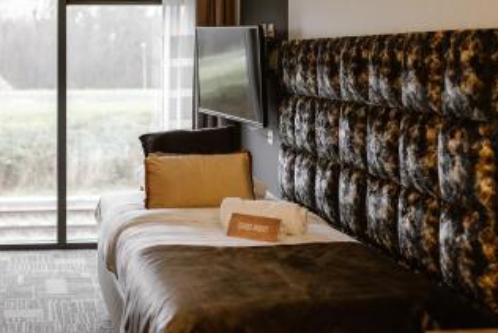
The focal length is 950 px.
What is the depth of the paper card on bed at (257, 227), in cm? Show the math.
Opposite edges: (227, 224), (280, 231)
True span ≈ 23.0 cm
Span in pixels = √((280 − 227)² + (231 − 224)²) = 53 px
Distance from the camera = focal length × true span ÷ span in pixels = 950 × 23.0 ÷ 53 = 412.3 cm
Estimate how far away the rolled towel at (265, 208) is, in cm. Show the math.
Opposite edges: (219, 211), (307, 220)
True span ≈ 38.8 cm
Span in pixels = √((307 − 219)² + (220 − 211)²) = 88 px
Distance from the camera = focal length × true span ÷ span in pixels = 950 × 38.8 ÷ 88 = 418.9 cm
